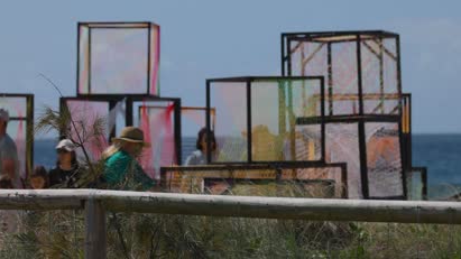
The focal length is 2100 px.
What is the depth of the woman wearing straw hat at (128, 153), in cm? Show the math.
Edge pixels: (138, 127), (138, 186)
Real size ≈ 31.5 cm
Apparent size = 186 - 127 = 59 px
Distance = focal length * real size / apparent size = 2100 * 31.5 / 59 = 1121.2 cm
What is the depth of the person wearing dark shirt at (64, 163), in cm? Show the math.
Edge pixels: (64, 138), (63, 187)
Real size ≈ 34.9 cm
Apparent size = sqrt((64 - 63)^2 + (187 - 138)^2) = 49 px
Distance = focal length * real size / apparent size = 2100 * 34.9 / 49 = 1495.7 cm
